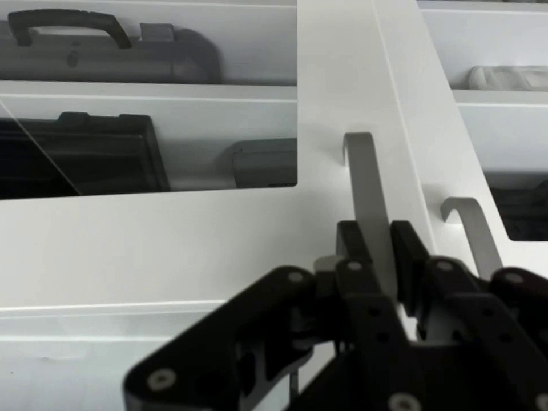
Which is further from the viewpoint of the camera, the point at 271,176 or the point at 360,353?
the point at 271,176

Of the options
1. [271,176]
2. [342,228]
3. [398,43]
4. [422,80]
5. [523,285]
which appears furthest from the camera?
[271,176]

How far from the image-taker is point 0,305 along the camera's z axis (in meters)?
0.197

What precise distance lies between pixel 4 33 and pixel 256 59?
0.327 metres

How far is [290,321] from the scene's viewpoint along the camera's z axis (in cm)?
11.6

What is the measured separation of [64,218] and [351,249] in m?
0.157

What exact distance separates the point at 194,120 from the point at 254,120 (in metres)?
0.064

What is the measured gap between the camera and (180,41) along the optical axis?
0.563 meters

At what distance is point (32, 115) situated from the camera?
454mm

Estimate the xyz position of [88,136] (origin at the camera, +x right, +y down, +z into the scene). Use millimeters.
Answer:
(-183, -69, 430)

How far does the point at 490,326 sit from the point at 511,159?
0.454m

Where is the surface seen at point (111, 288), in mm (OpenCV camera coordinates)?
(-75, 38, 198)

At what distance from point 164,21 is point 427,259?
1.844 feet

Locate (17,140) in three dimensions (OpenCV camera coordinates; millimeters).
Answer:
(-254, -65, 433)

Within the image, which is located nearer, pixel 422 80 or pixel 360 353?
pixel 360 353

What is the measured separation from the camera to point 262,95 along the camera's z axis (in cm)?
43.6

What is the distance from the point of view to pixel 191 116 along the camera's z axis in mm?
450

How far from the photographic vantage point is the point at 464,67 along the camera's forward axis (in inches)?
24.40

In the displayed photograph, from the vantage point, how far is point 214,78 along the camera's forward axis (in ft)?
1.910

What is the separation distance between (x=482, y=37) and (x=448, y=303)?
1.984ft

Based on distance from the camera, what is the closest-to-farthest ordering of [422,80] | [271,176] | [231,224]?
[231,224] < [422,80] < [271,176]

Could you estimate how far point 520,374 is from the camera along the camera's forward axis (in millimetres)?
73

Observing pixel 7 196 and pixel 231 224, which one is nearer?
pixel 231 224
